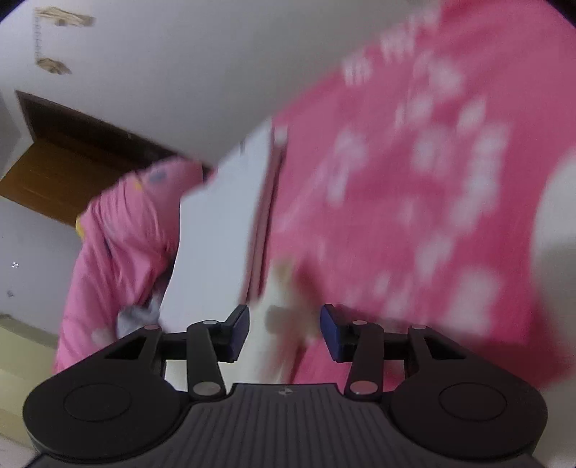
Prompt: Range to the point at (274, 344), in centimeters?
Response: 16.6 cm.

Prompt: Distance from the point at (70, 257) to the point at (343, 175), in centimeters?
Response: 242.7 cm.

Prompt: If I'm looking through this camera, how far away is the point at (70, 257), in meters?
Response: 1.730 m.

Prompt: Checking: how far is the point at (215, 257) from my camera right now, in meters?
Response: 0.265 m.

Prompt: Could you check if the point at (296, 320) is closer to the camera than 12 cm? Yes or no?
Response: No.

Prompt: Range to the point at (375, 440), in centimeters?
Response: 3.9 cm.

